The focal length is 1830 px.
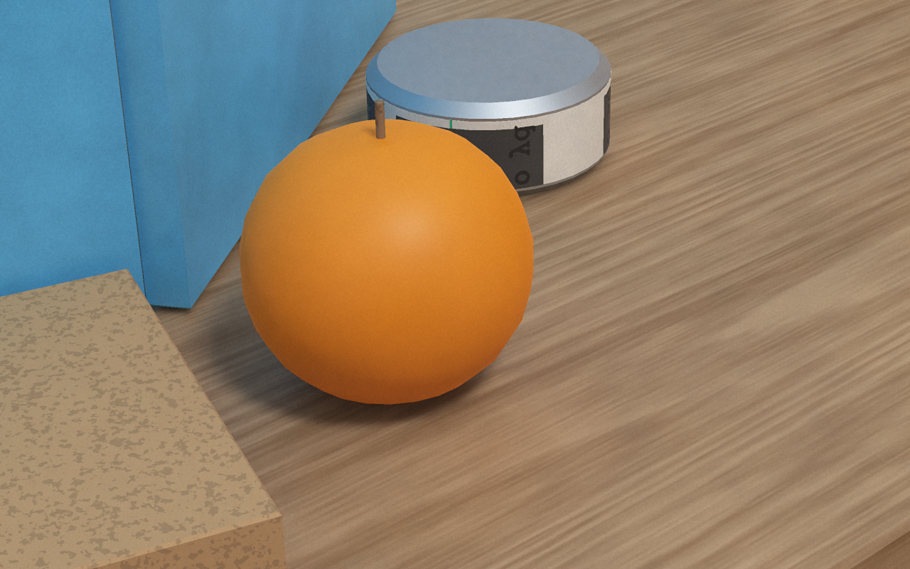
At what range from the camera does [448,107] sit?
0.601m

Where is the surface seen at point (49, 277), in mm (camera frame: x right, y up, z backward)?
(-118, 2, -531)

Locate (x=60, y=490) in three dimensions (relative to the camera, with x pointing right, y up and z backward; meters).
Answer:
(-0.094, -0.049, -0.438)

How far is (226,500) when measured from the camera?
43.2 cm

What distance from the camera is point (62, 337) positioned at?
500mm

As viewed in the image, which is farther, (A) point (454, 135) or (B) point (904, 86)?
(B) point (904, 86)

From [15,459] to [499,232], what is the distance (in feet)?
0.442

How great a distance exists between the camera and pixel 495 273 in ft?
1.558

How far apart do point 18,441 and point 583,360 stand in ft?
0.530

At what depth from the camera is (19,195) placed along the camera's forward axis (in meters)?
0.516

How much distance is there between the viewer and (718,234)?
1.936 ft

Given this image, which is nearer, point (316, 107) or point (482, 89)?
point (482, 89)

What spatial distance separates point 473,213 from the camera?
472mm

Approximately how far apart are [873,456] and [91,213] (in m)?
0.229

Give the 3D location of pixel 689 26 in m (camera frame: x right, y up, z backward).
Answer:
(0.096, 0.106, -0.750)

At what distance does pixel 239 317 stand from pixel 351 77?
187 millimetres

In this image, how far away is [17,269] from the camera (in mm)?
526

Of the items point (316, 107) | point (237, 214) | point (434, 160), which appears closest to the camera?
point (434, 160)

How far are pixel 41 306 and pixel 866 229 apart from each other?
261 millimetres

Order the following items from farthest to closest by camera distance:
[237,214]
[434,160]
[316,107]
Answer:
[316,107], [237,214], [434,160]

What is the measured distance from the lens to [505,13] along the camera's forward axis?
0.769m

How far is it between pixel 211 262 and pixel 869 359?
7.87 inches
